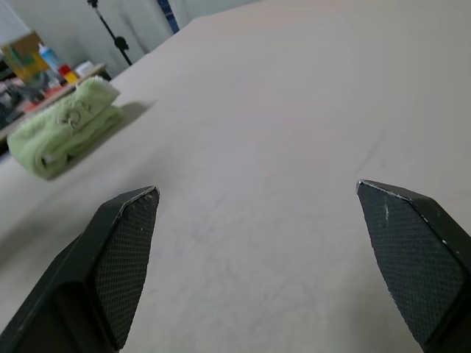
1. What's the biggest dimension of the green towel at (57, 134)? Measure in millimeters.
approximately 158 millimeters
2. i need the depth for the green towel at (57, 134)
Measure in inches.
approximately 14.7 inches
